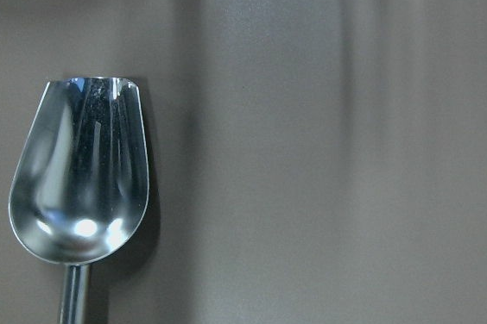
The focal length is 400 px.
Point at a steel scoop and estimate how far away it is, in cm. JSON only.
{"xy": [81, 178], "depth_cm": 29.5}
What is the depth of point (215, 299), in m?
0.322
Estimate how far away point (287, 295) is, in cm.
32.5
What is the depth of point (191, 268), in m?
0.323
